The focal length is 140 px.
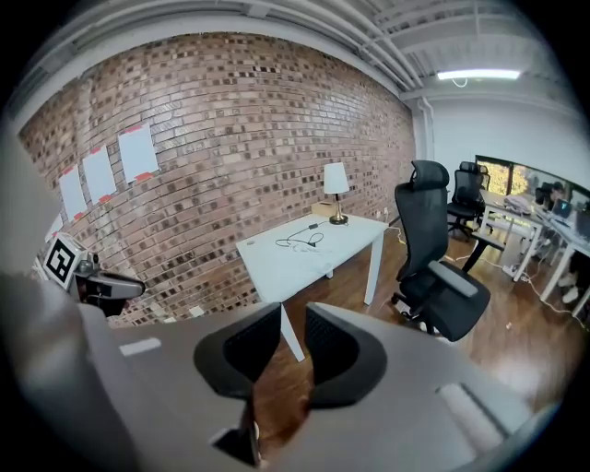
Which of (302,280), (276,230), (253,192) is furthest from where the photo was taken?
(276,230)

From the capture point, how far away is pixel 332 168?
0.758 meters

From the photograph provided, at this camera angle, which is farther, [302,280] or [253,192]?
[253,192]

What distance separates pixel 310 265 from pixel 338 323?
0.486 m

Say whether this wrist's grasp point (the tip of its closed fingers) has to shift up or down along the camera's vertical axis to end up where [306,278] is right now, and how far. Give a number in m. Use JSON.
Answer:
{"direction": "down", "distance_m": 0.113}

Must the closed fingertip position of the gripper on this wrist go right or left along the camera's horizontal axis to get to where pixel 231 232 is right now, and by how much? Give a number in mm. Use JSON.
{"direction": "left", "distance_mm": 408}

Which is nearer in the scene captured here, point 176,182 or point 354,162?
point 176,182

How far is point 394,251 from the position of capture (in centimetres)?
165.2

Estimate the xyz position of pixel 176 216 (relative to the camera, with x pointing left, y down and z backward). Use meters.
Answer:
(0.688, -0.106, -0.669)

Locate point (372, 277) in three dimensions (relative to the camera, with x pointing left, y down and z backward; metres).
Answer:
(-0.606, 0.330, -0.967)

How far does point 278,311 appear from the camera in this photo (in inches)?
3.83

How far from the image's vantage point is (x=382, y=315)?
950 mm

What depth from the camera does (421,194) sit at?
0.609 m

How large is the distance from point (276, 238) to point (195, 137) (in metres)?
0.778

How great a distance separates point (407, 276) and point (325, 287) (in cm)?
81.9

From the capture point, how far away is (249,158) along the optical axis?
80.5 centimetres

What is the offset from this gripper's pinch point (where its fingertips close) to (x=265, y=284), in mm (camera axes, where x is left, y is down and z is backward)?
(105, 139, -402)

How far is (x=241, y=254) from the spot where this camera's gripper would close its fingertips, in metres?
0.709

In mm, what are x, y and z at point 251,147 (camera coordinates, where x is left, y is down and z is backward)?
(276, -555, -790)

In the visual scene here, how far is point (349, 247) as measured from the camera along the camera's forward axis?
2.050ft

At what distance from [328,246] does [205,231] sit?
73.9 centimetres

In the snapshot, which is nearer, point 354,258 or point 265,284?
point 265,284

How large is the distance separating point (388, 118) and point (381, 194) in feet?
4.042

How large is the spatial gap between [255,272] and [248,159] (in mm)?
690

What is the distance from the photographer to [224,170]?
749mm

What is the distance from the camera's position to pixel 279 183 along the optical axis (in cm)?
96.6

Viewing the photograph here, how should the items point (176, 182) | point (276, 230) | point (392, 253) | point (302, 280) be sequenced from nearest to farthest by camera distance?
1. point (302, 280)
2. point (176, 182)
3. point (276, 230)
4. point (392, 253)
